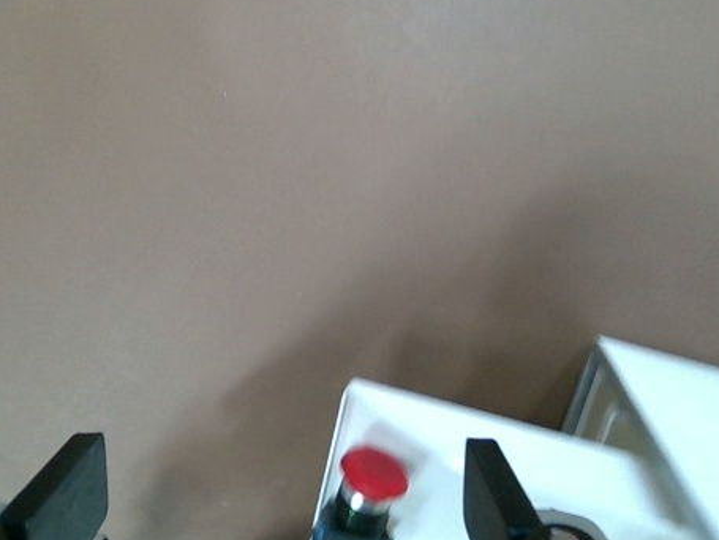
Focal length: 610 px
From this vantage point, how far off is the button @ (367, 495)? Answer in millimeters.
318
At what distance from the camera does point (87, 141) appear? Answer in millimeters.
481
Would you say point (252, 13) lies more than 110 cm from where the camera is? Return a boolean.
False
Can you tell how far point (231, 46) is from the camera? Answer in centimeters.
44.4
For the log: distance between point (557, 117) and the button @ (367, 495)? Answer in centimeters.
28.1
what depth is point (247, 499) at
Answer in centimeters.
56.0
